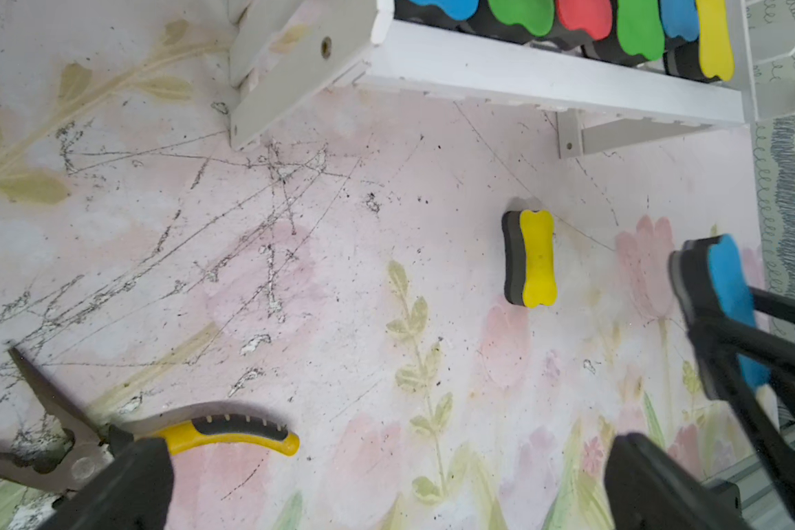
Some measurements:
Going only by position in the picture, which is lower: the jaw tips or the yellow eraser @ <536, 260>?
the jaw tips

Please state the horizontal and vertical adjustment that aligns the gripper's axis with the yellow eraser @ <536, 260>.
11.4 cm right, 11.4 cm down

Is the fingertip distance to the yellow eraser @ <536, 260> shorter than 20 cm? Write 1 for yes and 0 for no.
0

